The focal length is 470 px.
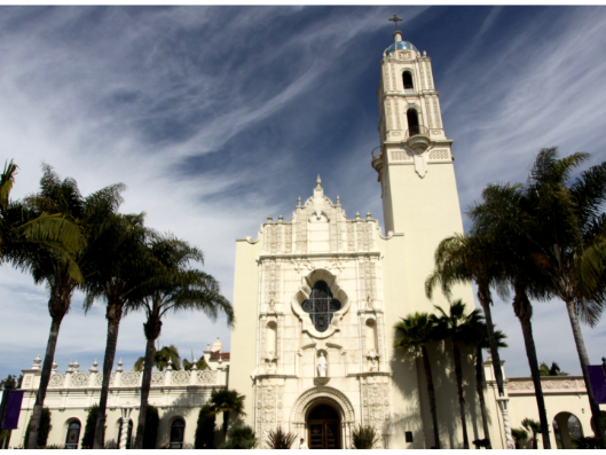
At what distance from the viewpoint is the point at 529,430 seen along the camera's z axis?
2374 centimetres

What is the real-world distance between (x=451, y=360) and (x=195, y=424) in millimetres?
12667

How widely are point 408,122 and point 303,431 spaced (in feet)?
66.6

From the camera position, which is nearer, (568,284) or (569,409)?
(568,284)

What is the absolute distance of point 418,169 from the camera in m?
28.3

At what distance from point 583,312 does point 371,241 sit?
449 inches

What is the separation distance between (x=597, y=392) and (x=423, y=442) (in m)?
10.2

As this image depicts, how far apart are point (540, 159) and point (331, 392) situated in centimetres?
1356

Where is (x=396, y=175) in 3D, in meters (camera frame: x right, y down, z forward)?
(5.64, -3.09, 28.18)

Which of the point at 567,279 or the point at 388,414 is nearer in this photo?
the point at 567,279

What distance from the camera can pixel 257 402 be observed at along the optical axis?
21637 mm

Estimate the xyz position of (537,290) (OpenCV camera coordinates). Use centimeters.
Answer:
(810, 217, 1612)

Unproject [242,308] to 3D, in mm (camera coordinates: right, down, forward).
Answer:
(-3047, 4107, 23921)

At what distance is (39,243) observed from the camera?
12.2 m

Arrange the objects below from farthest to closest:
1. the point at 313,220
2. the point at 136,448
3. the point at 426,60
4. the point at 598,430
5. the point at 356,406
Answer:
1. the point at 426,60
2. the point at 313,220
3. the point at 356,406
4. the point at 136,448
5. the point at 598,430

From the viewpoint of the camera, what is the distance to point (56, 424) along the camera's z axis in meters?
23.7

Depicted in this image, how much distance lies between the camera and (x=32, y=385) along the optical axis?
24.3 metres

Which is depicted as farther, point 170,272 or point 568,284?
point 170,272

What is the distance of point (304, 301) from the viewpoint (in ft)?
80.2

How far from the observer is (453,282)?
1833 cm

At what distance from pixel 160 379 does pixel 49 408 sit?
18.4ft

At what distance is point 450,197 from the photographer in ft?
89.4

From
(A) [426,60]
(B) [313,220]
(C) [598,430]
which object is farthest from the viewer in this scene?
(A) [426,60]
